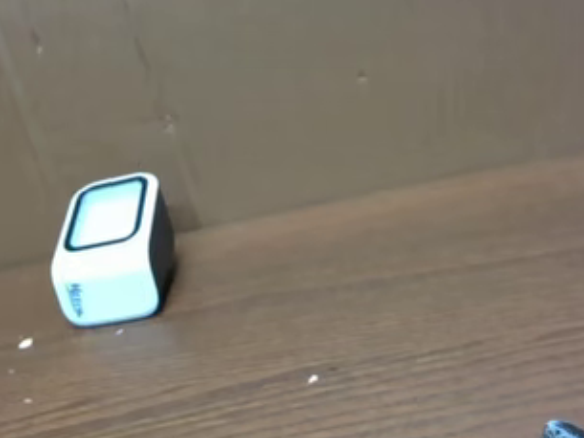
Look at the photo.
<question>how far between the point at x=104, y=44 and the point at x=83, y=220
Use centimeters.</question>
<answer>17.4 cm.</answer>
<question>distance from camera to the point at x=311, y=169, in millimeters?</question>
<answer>627 mm.</answer>
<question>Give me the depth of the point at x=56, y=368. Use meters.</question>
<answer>0.475 m.</answer>
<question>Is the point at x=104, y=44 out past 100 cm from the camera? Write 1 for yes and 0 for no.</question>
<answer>0</answer>
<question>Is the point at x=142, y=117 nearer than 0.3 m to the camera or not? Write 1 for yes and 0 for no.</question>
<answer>0</answer>
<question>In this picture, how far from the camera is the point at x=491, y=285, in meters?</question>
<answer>0.445 m.</answer>
